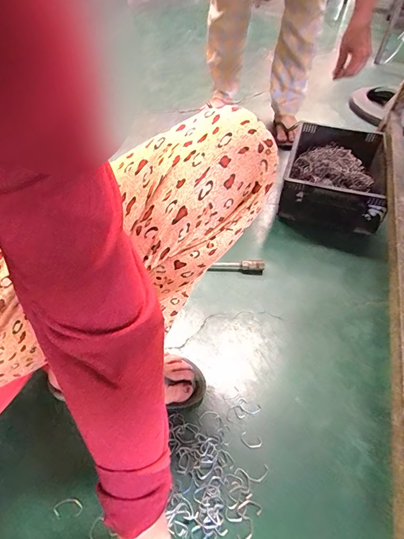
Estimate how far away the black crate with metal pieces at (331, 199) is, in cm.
90.3
